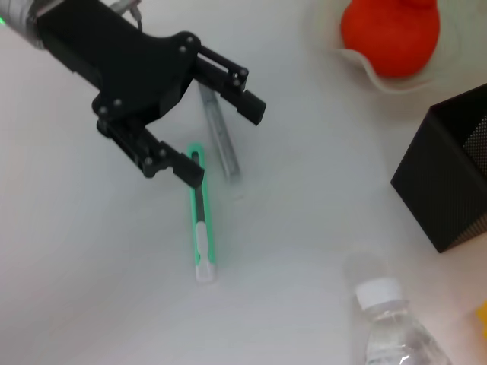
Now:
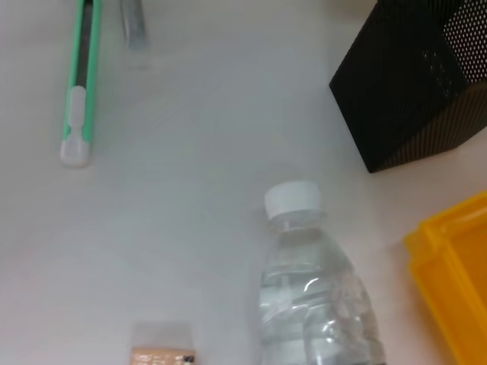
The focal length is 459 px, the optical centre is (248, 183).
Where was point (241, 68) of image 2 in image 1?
[316, 181]
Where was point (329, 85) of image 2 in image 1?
[390, 182]
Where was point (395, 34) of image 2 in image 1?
[435, 157]
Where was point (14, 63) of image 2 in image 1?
[151, 211]
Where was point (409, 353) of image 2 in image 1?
out of view
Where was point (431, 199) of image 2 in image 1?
out of view
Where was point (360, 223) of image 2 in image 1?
[438, 298]
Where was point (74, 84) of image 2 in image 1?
[196, 221]
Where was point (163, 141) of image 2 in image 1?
[267, 252]
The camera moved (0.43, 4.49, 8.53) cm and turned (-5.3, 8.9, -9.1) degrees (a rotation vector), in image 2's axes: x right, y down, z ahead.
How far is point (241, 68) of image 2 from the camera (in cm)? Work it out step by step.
Match in image 1: (316, 181)
Lens distortion: small
Without the rotation = (316, 181) rotated by (5.3, -8.9, 9.1) degrees = (247, 144)
Shift in y = 144 - 68 = 76 px
Pixels from centre = 144 - 183 = -39 px
Depth = (focal length * move down - pixels from centre * move ahead) / shift = (459 * 4.49 - (-39) * 8.53) / 76 = (2060.91 - (-332.67)) / 76 = 2393.58 / 76 = 31.5 cm
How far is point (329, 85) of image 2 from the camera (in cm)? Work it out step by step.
Match in image 1: (390, 182)
Lens distortion: small
Without the rotation = (390, 182) rotated by (5.3, -8.9, 9.1) degrees = (317, 157)
Shift in y = 157 - 85 = 72 px
Pixels from centre = 157 - 183 = -26 px
Depth = (focal length * move down - pixels from centre * move ahead) / shift = (459 * 4.49 - (-26) * 8.53) / 72 = (2060.91 - (-221.78)) / 72 = 2282.69 / 72 = 31.7 cm
